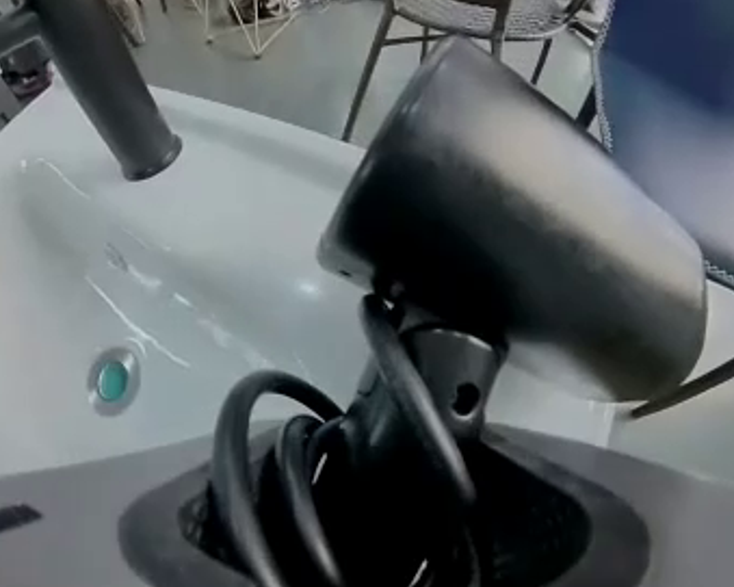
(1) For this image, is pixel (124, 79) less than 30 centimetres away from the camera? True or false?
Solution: true
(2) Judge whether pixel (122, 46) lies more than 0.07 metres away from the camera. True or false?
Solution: true
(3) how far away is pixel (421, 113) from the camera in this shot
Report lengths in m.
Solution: It's roughly 0.069 metres from the lens.
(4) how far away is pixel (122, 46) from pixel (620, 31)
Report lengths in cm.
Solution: My estimate is 59.1 centimetres.
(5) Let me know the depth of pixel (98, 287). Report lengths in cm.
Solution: The camera is 21.2 centimetres from pixel (98, 287).
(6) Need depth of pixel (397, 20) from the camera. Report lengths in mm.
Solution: Somewhere near 1224 millimetres.
